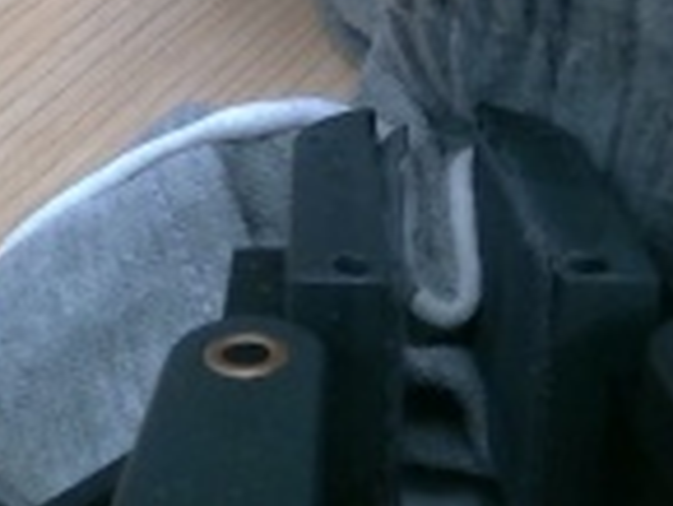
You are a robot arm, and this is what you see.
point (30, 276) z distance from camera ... 0.100 m
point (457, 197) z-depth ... 0.107 m
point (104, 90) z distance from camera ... 0.144 m
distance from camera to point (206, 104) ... 0.141 m
